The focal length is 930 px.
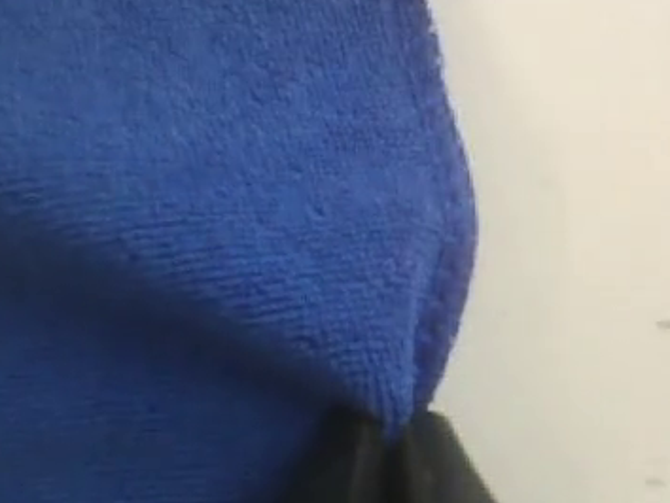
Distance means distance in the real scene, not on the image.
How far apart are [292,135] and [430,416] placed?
0.046 metres

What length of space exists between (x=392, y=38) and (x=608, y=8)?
37mm

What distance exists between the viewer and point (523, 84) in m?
0.148

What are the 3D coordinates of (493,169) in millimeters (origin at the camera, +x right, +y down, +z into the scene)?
(26, -13, 149)

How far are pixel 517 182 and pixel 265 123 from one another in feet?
0.141

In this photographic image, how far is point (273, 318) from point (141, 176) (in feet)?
0.089

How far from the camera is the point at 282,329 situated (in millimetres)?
126

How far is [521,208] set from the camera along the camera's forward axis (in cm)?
15.0

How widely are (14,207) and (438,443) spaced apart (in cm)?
6.7

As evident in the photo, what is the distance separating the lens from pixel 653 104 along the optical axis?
0.490ft

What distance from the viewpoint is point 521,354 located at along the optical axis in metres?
0.152

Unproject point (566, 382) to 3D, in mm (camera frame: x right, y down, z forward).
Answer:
(38, 22, 153)

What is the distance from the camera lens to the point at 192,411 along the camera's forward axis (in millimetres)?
139

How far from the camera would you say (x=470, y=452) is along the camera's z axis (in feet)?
0.504

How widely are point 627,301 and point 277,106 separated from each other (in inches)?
2.61

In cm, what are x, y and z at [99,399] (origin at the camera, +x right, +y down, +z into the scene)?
(-3.5, 2.2, 14.1)

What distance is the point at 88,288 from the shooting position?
0.443ft

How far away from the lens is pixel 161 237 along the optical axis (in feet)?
0.422
